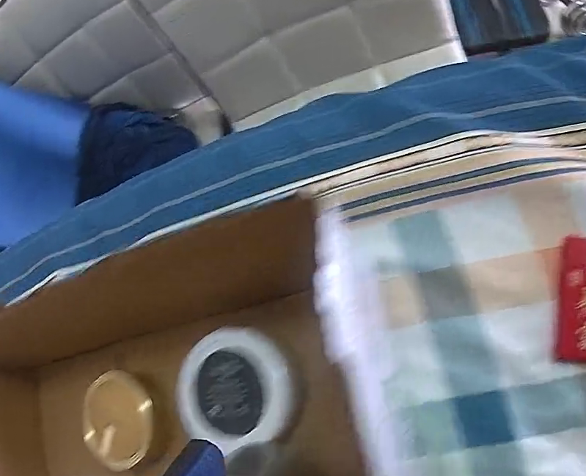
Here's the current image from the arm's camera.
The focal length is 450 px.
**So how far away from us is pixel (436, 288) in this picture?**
approximately 25.5 cm

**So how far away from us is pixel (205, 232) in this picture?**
approximately 21.0 cm

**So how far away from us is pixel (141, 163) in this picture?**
approximately 79.4 cm

